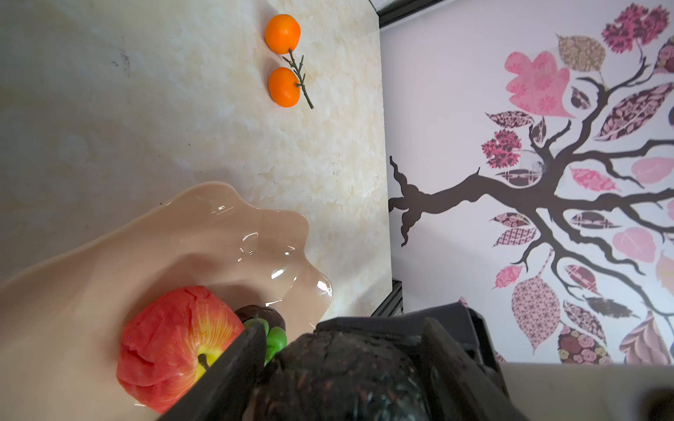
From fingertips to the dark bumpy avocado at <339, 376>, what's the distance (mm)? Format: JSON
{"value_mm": 25}
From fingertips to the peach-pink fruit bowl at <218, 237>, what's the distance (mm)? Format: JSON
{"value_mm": 149}
